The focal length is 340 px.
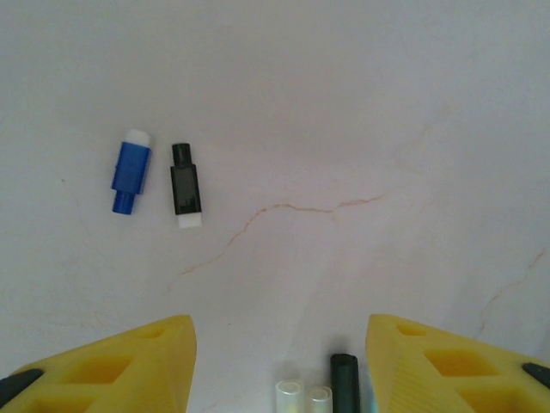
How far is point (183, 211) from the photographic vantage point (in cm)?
16.5

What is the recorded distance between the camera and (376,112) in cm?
19.6

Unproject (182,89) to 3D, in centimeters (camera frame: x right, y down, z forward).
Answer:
(-4.8, -5.9, 17.3)

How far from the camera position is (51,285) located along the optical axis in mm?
159

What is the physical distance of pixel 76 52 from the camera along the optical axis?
162 millimetres

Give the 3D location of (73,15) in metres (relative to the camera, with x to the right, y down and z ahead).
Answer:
(-0.098, -0.092, 0.162)

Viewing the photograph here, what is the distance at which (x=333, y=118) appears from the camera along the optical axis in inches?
7.49

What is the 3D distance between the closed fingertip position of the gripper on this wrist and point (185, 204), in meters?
0.09

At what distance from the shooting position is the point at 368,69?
0.639ft

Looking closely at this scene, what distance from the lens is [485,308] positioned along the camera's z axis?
212 millimetres

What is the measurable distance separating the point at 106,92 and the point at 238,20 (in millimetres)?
78

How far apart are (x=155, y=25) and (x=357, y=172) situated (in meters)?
0.13

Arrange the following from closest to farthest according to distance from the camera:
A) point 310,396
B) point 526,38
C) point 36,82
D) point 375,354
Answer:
1. point 375,354
2. point 36,82
3. point 310,396
4. point 526,38

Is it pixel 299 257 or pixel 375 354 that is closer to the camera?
pixel 375 354

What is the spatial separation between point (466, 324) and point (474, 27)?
18.6 cm

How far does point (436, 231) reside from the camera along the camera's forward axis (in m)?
0.20

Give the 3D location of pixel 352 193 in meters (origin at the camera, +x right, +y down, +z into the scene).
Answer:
(0.044, -0.007, 0.193)

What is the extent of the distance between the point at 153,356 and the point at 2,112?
15.3cm

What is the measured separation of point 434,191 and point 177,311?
16.2 cm

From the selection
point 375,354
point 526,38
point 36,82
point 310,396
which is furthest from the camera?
point 526,38

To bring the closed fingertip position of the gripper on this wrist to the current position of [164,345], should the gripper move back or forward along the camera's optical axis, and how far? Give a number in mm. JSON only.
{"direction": "back", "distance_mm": 21}

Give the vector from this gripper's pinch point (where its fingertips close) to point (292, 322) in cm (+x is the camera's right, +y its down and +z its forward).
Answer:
(0.8, 2.9, 9.1)

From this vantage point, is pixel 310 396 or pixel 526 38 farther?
pixel 526 38

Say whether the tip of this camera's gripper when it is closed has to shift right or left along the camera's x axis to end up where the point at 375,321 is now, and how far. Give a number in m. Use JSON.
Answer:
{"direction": "right", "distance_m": 0.024}

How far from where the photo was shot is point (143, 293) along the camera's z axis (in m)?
0.17

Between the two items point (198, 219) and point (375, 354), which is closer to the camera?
point (375, 354)

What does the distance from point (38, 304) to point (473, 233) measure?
244 mm
